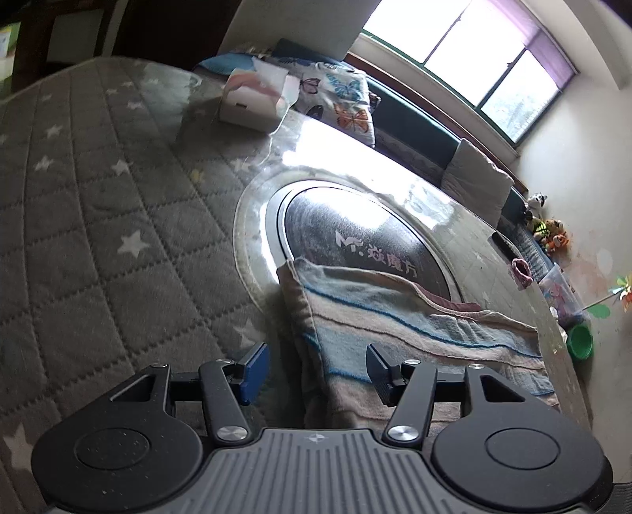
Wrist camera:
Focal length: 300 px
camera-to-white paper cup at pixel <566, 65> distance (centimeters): can't see any white paper cup
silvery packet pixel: silvery packet not visible
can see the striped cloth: yes
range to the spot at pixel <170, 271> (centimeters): 18
